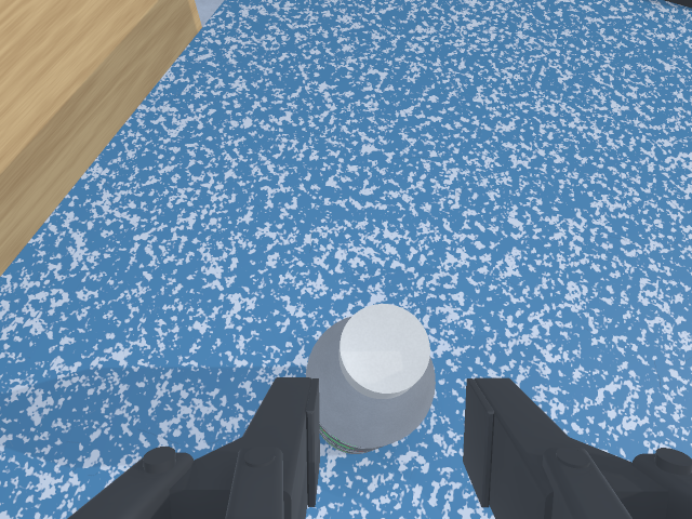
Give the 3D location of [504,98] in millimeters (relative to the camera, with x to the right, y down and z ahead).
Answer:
(152, -154, 427)

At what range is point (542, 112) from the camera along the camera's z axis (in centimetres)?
42.2

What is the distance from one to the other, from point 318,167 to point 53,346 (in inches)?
9.46

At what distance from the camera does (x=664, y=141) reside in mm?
413

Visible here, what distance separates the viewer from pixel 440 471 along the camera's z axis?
0.287 metres

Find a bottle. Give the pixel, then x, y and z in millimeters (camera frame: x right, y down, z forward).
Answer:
(375,370), at (10, 36, 144)

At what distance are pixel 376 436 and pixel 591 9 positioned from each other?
0.532m

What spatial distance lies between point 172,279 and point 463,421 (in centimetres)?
23.3

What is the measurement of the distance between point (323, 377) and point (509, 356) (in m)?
0.194

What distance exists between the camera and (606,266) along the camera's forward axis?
355 mm

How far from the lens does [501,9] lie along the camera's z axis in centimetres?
48.3

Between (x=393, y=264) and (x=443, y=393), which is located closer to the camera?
(x=443, y=393)

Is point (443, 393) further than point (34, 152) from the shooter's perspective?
No

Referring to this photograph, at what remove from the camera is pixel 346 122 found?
40.7cm

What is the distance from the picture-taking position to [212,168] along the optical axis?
380 mm

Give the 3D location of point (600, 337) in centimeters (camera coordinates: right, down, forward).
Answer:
(18.9, 5.8, 33.0)

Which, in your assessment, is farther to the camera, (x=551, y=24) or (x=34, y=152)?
(x=34, y=152)

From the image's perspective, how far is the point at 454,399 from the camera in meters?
0.307
